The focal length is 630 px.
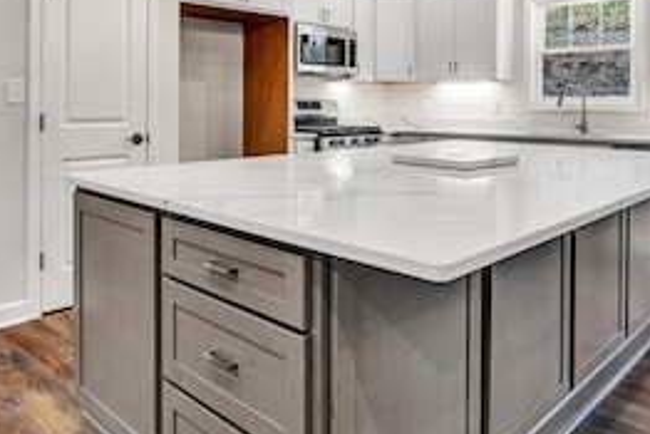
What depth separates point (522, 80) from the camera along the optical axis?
17.4 feet

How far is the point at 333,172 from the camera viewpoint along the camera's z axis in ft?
7.23

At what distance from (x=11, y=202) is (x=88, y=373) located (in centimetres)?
146

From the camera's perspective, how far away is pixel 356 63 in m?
5.50

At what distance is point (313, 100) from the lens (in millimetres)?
5488

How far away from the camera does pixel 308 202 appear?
62.3 inches

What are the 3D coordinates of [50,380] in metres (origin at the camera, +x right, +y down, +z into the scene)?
(-1.10, 0.62, 2.72)

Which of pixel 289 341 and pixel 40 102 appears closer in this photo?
pixel 289 341

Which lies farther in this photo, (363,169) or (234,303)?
(363,169)

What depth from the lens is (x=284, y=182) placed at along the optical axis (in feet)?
6.35

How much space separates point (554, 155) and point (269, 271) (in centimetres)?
198

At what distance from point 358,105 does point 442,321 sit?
15.5 feet

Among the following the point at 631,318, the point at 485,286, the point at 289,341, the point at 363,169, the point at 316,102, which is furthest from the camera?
the point at 316,102

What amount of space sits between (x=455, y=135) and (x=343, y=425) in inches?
174

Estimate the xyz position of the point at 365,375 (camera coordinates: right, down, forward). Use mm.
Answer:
(87, 313, 1400)

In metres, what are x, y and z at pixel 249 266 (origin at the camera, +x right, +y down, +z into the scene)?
(-0.17, 0.09, 1.44)

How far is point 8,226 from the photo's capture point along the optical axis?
10.6ft

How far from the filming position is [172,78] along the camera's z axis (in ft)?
12.4

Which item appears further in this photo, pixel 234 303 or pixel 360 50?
pixel 360 50

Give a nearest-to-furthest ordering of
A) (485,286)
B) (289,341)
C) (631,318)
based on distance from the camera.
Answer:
(289,341), (485,286), (631,318)

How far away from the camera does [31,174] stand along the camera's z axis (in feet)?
10.7

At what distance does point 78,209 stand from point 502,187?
135cm

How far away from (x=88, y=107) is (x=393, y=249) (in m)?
2.80
